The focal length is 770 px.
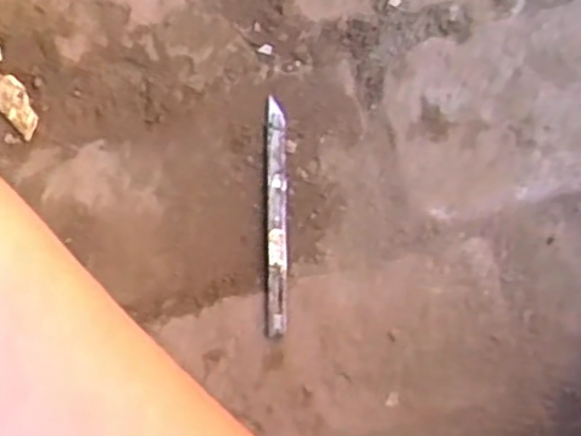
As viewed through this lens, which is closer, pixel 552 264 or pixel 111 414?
pixel 111 414

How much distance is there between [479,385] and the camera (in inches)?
19.15

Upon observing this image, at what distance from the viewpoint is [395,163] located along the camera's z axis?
460 millimetres

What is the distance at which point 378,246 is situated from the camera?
47.0 cm

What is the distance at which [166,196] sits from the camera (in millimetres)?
453

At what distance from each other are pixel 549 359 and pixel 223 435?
35.5 centimetres

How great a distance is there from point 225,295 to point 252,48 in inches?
5.83

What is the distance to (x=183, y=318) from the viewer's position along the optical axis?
464 mm

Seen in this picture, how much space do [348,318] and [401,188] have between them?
86mm

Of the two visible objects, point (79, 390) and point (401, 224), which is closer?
point (79, 390)

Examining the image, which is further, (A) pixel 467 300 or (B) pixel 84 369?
(A) pixel 467 300

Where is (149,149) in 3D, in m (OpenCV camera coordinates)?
(-0.083, -0.040, 0.449)

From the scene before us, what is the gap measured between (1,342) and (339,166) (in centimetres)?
31.3

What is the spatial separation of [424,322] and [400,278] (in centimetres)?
3.2

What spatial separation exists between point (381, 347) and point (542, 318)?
104mm

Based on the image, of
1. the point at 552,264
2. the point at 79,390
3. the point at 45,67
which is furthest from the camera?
the point at 552,264

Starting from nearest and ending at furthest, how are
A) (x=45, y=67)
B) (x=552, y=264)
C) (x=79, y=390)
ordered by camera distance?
(x=79, y=390)
(x=45, y=67)
(x=552, y=264)

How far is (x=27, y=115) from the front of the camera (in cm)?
43.3

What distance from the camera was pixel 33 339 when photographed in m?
0.167

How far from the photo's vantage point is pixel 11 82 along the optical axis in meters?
0.427

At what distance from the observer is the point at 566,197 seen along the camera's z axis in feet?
1.564

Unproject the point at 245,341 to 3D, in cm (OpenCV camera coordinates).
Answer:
(-2.8, 7.5, 46.7)

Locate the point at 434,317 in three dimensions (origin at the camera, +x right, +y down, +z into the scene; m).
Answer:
(0.089, 0.062, 0.478)
